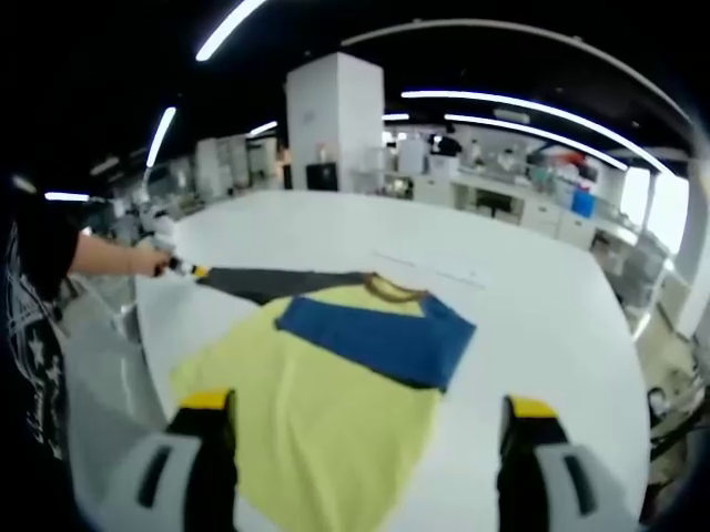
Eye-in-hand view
the spot at [234, 274] z-depth	52.7 centimeters
the spot at [510, 321] z-depth	35.9 centimeters
the spot at [286, 269] z-depth	53.5 centimeters
